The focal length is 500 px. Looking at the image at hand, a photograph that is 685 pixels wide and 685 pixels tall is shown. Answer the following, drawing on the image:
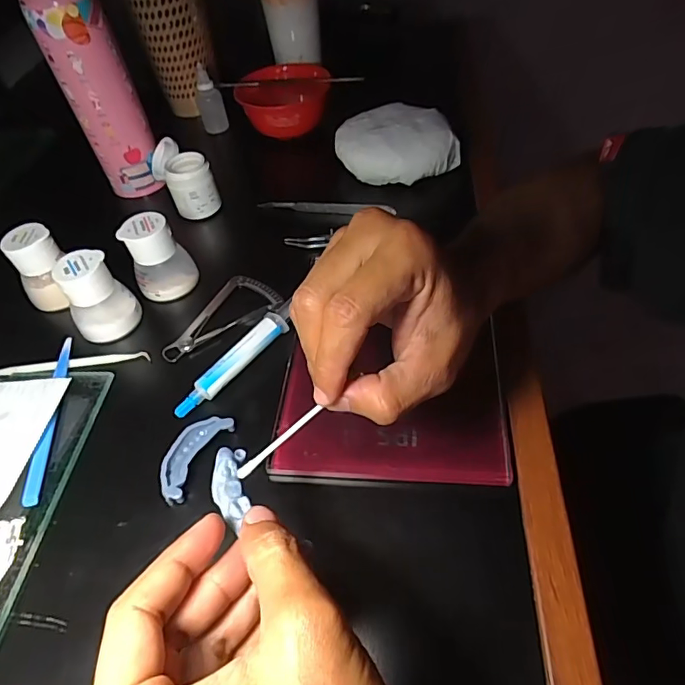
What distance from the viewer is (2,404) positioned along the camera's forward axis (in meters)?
0.363

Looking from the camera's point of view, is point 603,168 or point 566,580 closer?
point 566,580

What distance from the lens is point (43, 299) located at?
42.6cm

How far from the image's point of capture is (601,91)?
1.034 meters

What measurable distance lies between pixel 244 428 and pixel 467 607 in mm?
174

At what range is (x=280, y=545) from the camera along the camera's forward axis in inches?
7.17

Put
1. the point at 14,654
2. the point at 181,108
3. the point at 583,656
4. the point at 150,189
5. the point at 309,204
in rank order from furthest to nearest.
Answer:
1. the point at 181,108
2. the point at 150,189
3. the point at 309,204
4. the point at 14,654
5. the point at 583,656

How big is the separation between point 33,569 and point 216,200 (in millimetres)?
350

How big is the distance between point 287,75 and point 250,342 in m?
0.394

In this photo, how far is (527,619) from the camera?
0.259 meters

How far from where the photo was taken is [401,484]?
0.302 meters

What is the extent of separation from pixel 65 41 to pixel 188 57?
0.651 feet

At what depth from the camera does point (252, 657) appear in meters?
0.156

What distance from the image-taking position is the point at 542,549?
0.880 feet

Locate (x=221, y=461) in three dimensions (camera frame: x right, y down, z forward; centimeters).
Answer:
(-5.6, 5.5, 23.0)

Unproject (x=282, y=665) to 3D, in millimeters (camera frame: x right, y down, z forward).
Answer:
(-18, 97, 149)

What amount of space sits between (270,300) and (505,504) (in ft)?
0.773

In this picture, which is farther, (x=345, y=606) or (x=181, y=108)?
(x=181, y=108)

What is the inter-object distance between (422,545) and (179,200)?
1.266ft

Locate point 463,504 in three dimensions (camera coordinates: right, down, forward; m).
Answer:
(0.071, 0.095, 0.291)

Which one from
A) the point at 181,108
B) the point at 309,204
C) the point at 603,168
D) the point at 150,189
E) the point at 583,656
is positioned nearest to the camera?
the point at 583,656

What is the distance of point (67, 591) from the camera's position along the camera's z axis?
11.10 inches

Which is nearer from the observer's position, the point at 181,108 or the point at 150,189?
the point at 150,189
